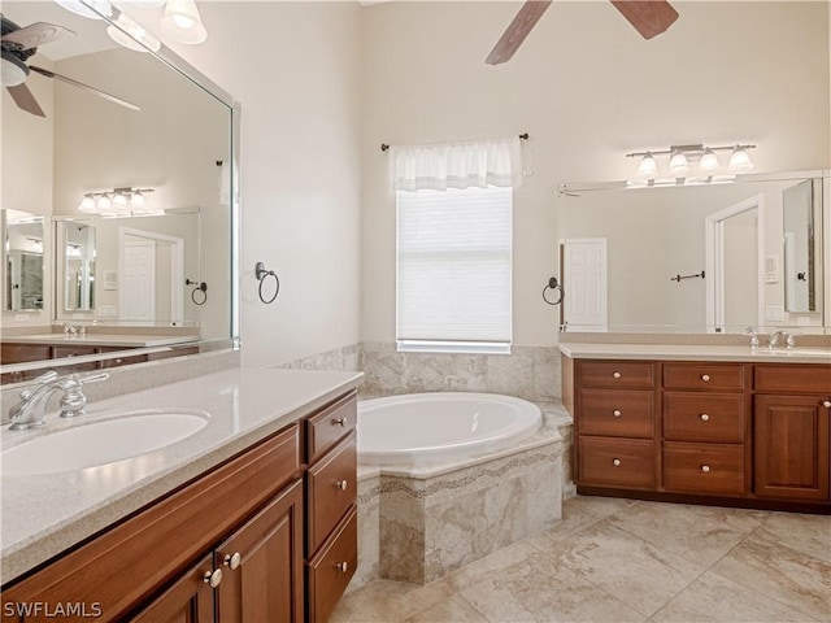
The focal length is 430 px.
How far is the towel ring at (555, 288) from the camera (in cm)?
306.1
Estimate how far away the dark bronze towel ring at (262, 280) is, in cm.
208.8
